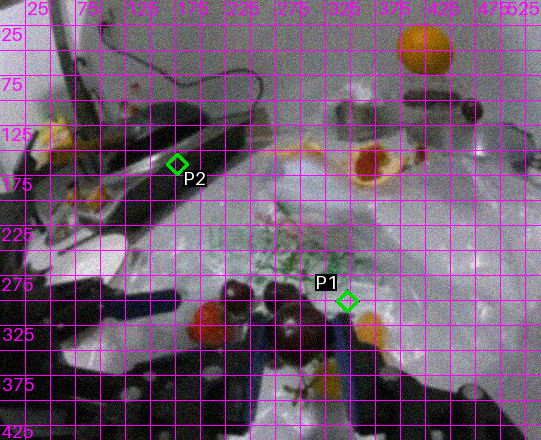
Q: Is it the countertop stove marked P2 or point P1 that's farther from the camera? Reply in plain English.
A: Comparing the countertop stove marked P2 with point P1, the object at greater depth is the countertop stove marked P2.
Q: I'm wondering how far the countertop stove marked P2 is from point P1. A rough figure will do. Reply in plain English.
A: Measured in 3D, the distance from point P1 to the countertop stove marked P2 is 37 centimetres.
